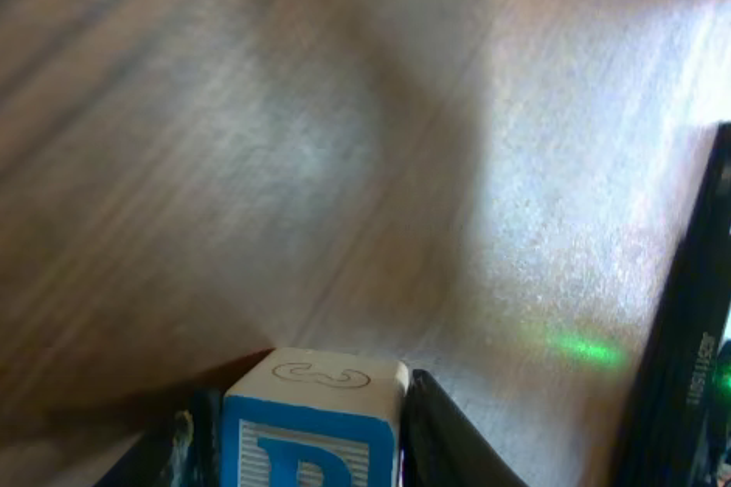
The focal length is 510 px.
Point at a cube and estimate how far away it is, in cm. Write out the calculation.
Location: (315, 405)
Edges: (222, 428), (399, 428)
Span in pixels = 399 − 222 = 177 px
True span ≈ 2.9 cm
Distance = focal length × true span / span in pixels = 510 × 2.9 / 177 = 8.4 cm
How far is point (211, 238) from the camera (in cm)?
10.4
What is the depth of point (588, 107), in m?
0.215
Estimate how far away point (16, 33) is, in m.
0.079
